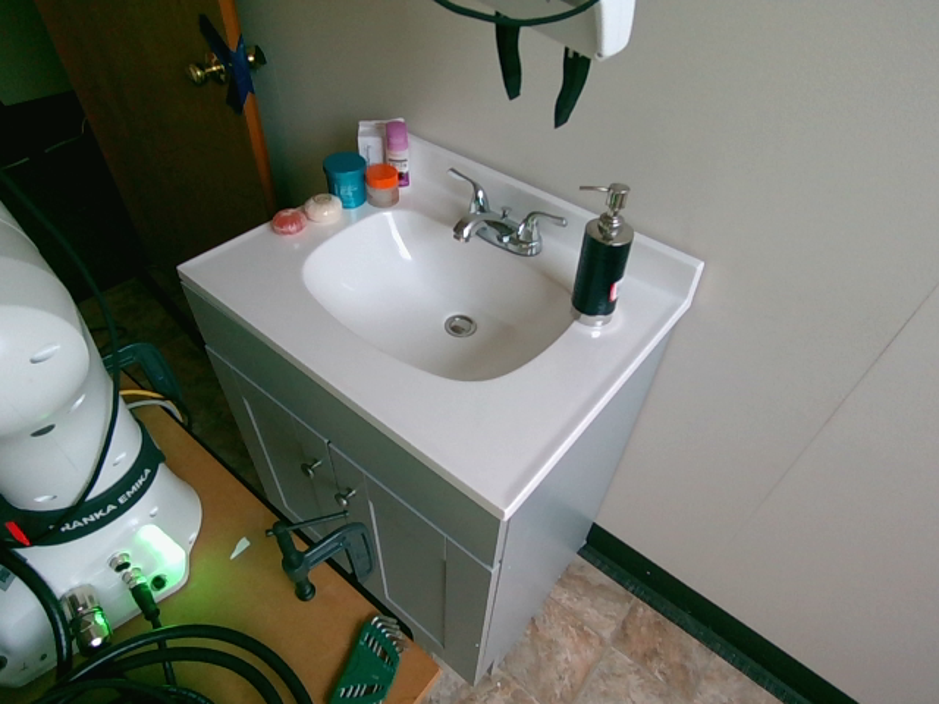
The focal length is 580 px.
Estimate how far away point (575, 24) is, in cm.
53.8
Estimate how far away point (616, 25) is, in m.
0.518
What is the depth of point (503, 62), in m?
0.652
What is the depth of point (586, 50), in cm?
54.6
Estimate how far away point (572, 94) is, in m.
0.611
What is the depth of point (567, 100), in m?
0.611
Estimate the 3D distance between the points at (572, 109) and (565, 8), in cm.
11.2
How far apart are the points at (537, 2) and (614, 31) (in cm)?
9.0
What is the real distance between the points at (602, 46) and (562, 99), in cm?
8.9
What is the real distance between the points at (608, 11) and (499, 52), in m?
0.175
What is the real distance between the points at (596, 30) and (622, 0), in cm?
3.0
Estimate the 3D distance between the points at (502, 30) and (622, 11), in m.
0.159
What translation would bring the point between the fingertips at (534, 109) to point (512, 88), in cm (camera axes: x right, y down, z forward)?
-2.5, -3.0, 1.3
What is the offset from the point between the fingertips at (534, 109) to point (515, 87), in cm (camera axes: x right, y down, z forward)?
-2.1, -3.2, 1.4
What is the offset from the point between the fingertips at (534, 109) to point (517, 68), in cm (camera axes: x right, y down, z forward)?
-2.1, -4.6, -0.4
